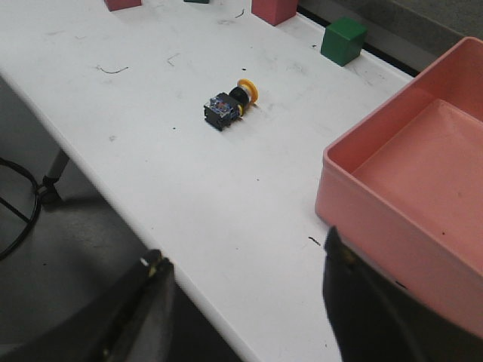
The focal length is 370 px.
width of the green cube located at (344, 35) (centimetres): 6.4
the pinkish-red cube located at (279, 14) depth from viewpoint (centimetres): 65.7
which farther the green cube located at (344, 35) or the pink rectangular plastic tray located at (401, 186): green cube
